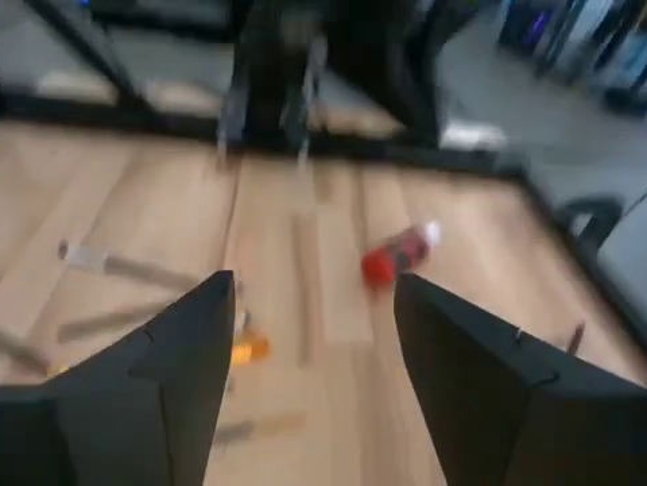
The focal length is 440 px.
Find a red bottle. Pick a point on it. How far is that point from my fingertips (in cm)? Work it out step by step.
Where the fingertips would meet: at (323, 319), depth ≈ 10.9 cm
Red bottle: at (406, 249), depth ≈ 41.6 cm
Forward = object depth - fingertip depth = 41.6 - 10.9 = 30.7 cm
Right of the fingertips ≈ 10.9 cm
Down from the fingertips ≈ -1.5 cm
Straight-line distance = √(forward² + right² + down²) = √(30.7² + 10.9² + (-1.5)²) = 32.6 cm
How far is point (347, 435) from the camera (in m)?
0.300
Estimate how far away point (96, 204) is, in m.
0.458
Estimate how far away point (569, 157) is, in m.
2.739
